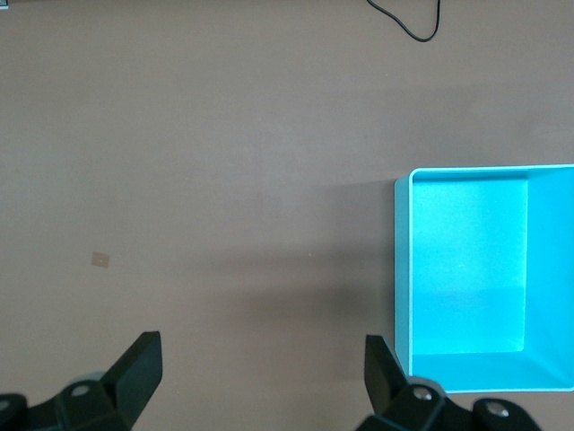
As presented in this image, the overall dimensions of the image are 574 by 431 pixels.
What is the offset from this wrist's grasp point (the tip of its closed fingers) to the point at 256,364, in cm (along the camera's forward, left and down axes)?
(42.1, 4.4, 18.9)

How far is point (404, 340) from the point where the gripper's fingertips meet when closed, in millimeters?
392

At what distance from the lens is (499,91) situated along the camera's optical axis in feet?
1.804

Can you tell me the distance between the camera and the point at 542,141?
0.555 m

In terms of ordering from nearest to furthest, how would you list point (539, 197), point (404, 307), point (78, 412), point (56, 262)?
point (78, 412) → point (404, 307) → point (539, 197) → point (56, 262)

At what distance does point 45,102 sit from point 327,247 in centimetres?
51.7

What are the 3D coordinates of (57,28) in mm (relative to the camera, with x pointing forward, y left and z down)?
(551, 371, -302)

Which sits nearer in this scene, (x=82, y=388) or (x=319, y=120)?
(x=82, y=388)

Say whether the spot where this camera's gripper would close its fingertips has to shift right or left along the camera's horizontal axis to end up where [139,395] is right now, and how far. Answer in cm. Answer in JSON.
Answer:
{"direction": "left", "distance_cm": 4.5}

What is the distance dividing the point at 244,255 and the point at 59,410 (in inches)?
18.68

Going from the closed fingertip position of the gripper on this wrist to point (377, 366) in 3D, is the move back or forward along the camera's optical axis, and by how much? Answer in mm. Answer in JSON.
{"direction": "back", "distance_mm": 38}

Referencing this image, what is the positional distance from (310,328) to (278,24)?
494mm

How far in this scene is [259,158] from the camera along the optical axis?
562mm

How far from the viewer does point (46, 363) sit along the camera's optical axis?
59.0cm

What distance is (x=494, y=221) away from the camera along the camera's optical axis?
561 mm

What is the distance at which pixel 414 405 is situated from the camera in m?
0.099

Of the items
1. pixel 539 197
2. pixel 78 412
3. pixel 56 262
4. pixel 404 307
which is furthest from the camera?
pixel 56 262

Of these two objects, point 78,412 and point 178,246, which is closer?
point 78,412

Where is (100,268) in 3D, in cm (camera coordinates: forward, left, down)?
(57.7, 31.5, 8.6)

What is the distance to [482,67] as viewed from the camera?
0.548 m

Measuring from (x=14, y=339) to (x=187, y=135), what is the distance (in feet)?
1.506

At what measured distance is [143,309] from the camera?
1.907 feet

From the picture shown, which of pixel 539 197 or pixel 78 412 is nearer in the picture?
pixel 78 412

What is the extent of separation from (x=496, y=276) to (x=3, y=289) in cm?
82.6

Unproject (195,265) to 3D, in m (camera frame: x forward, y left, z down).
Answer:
(0.575, 0.156, 0.080)

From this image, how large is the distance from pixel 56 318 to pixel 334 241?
48.7 centimetres

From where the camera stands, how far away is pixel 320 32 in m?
0.547
